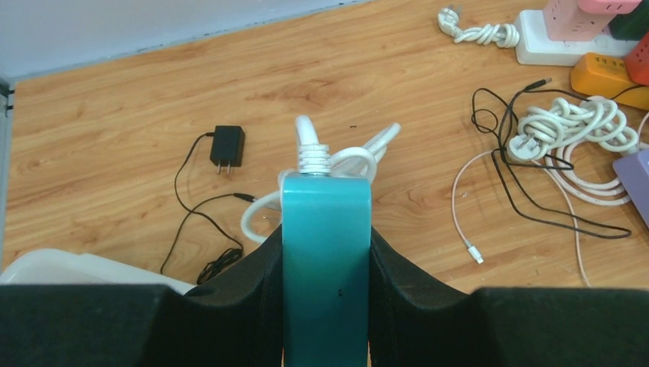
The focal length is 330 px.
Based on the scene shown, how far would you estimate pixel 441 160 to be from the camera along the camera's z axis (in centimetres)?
43.2

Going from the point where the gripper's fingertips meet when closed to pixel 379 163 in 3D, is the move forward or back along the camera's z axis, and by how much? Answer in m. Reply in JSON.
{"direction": "forward", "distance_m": 0.284}

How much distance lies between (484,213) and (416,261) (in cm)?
10.5

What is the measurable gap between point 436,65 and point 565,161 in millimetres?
216

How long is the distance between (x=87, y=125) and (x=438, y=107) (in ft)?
1.635

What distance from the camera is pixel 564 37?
451mm

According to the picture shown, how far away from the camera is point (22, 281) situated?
296mm

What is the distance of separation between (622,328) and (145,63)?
601 mm

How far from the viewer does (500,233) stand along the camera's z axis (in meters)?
0.396

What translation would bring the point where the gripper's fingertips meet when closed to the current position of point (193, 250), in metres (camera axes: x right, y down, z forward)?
(-0.167, 0.059, 0.252)

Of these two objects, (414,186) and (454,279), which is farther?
(414,186)

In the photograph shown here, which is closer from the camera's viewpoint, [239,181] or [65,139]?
[239,181]

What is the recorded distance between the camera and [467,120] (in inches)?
17.79

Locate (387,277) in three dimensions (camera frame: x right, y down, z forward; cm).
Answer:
(1.5, 2.3, 8.5)

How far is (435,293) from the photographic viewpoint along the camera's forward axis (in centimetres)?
7.1

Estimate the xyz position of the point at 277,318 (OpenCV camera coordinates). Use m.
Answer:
(-0.016, 0.041, 0.101)

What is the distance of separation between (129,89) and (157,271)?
279 millimetres

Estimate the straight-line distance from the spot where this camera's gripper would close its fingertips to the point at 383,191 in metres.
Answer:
0.280

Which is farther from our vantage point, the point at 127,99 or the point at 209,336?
the point at 127,99

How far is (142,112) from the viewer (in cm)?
47.3

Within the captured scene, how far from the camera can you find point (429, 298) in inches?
2.61

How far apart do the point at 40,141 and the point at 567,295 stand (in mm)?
615

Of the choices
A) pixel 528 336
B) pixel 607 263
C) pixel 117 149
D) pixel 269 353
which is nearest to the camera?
pixel 528 336

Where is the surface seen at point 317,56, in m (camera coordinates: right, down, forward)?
(-0.019, -0.196, 0.497)

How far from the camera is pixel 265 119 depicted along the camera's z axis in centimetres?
46.2

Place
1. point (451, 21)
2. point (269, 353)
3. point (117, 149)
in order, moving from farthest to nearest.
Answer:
point (451, 21)
point (117, 149)
point (269, 353)

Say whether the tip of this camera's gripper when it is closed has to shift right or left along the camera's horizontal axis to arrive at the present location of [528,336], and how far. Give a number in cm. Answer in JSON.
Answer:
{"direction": "right", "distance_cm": 2.0}
